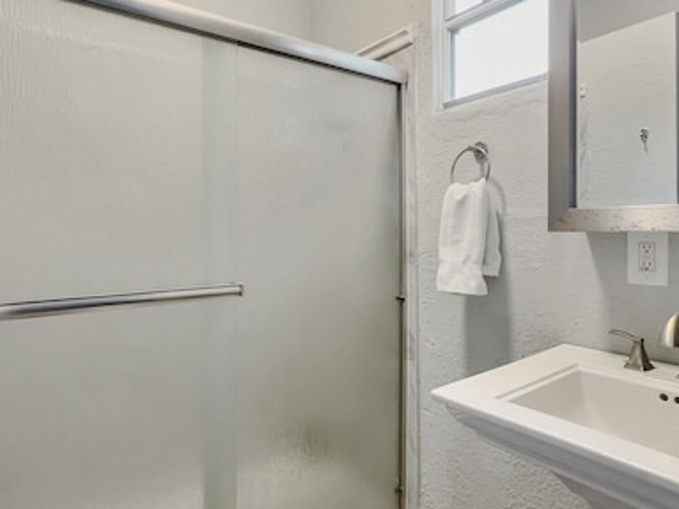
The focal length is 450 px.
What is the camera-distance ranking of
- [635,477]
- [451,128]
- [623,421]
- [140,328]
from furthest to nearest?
[451,128] > [140,328] > [623,421] > [635,477]

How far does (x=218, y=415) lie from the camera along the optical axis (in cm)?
132

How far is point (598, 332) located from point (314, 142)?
39.0 inches

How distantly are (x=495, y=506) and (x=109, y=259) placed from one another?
4.25 feet

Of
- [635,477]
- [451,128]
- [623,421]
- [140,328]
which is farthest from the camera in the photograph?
[451,128]

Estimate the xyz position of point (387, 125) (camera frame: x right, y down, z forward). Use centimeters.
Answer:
(18, -47, 165)

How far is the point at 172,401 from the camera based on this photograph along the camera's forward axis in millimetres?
1240

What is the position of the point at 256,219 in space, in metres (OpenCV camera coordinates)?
(-0.25, -0.11, 1.38)

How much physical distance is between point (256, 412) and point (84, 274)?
624 millimetres

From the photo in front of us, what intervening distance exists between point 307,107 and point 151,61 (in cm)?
48

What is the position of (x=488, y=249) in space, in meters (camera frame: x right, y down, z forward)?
(0.43, -0.02, 1.29)

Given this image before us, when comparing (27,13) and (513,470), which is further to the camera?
(513,470)

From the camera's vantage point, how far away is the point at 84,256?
1119mm

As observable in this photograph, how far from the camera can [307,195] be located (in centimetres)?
148

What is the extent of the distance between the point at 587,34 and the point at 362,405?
1297 millimetres

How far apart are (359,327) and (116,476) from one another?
827 millimetres

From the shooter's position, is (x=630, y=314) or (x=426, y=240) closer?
(x=630, y=314)

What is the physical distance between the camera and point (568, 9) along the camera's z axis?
3.60 feet

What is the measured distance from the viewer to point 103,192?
44.8 inches

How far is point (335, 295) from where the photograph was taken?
155cm

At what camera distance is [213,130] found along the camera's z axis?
129 cm

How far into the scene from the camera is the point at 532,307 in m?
1.25

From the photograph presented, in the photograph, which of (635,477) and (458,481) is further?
(458,481)
